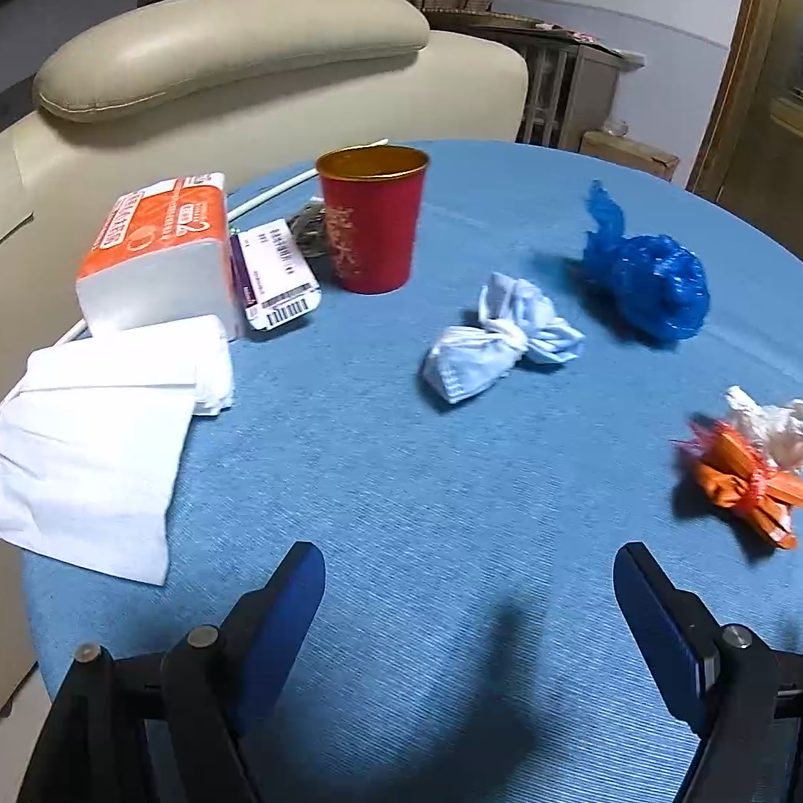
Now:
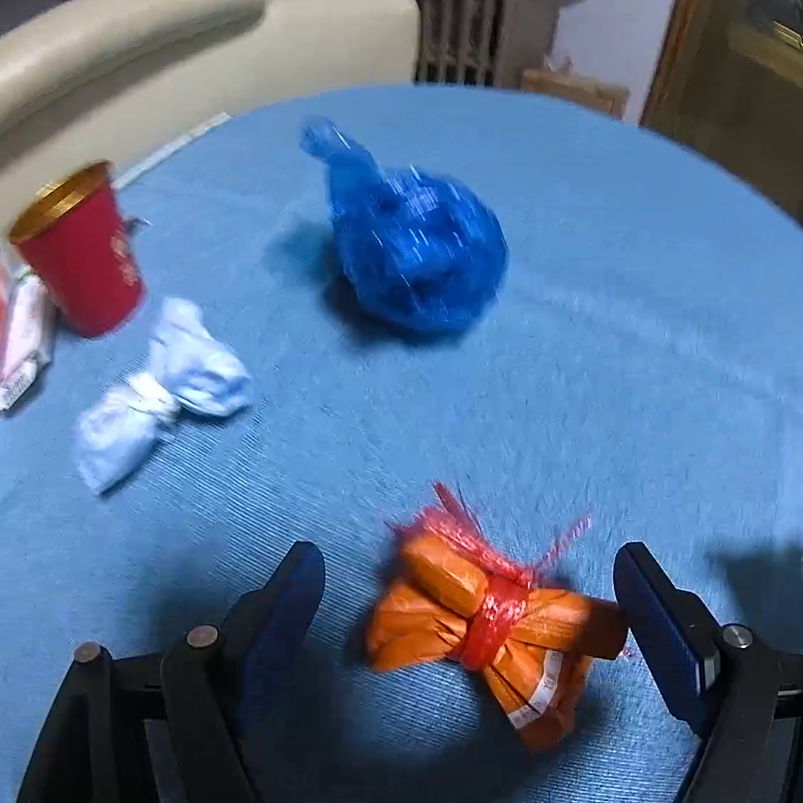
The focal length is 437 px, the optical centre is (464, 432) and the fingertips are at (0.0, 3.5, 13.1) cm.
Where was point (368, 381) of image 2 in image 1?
[634, 363]
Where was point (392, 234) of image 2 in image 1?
[663, 271]
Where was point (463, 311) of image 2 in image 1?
[687, 328]
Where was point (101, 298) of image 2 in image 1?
[391, 262]
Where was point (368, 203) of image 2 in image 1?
[637, 248]
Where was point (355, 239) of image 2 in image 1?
[634, 270]
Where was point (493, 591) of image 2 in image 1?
[757, 460]
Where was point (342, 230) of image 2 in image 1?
[622, 262]
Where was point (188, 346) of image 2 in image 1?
[544, 307]
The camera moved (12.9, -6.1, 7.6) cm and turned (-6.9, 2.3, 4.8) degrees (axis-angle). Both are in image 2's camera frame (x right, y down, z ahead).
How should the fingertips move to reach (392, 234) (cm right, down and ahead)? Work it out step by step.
Match in image 1: (663, 271)
Lens distortion: too large to triangulate
Depth ~ 14.5 cm
Right of the camera ~ -2.6 cm
Down from the camera ~ -7.2 cm
Offset = (right, down, depth) - fingertips = (-2.6, -7.2, 14.5) - (0.0, 3.5, 13.1) = (-2.6, -10.7, 1.4) cm
Would the fingertips close on that exact spot? no
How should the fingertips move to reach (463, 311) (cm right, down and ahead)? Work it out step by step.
Match in image 1: (687, 328)
Lens distortion: too large to triangulate
Depth ~ 17.3 cm
Right of the camera = (x - centre x) * depth / focal length = (463 - 464) * 17.3 / 437 = 0.0 cm
Down from the camera = (y - centre y) * depth / focal length = (311 - 432) * 17.3 / 437 = -4.8 cm
Offset = (right, down, depth) - fingertips = (0.0, -4.8, 17.3) - (0.0, 3.5, 13.1) = (0.0, -8.3, 4.2) cm
Would the fingertips close on that exact spot? no
